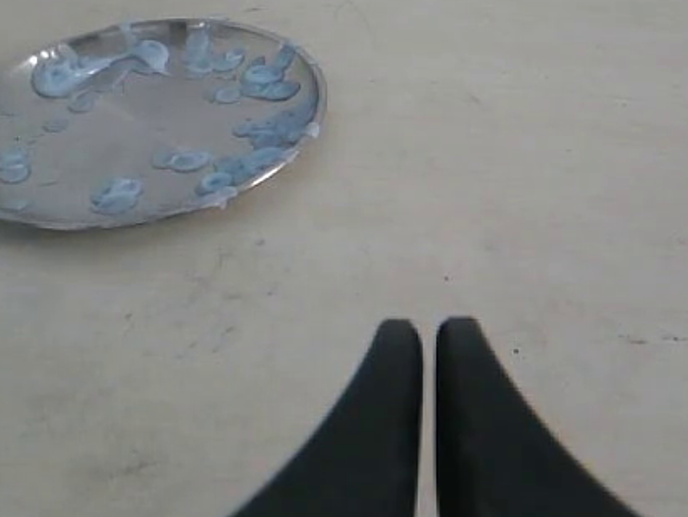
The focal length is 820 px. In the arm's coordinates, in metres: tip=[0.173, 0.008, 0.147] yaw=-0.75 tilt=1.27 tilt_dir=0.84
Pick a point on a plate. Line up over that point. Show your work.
Plate: at (131, 120)
Going straight down, the gripper lands: below the picture
Offset right in the picture ≈ -0.176 m
Offset up in the picture ≈ 0.309 m
Picture right, in the arm's axes = (cos(yaw), sin(yaw)) = (cos(-0.75), sin(-0.75)) = (0.732, -0.682)
Picture up, in the arm's axes = (-sin(yaw), cos(yaw)) = (0.682, 0.732)
Move = offset right × picture right + offset up × picture up = -0.176 × (0.732, -0.682) + 0.309 × (0.682, 0.732) = (0.082, 0.346) m
New position = tip + move = (0.173, 0.008) + (0.082, 0.346) = (0.255, 0.354) m
Length of the move = √(0.082² + 0.346²) = 0.356 m
Lined up before the move (within 0.02 m)? 0.356 ≥ 0.02, so no
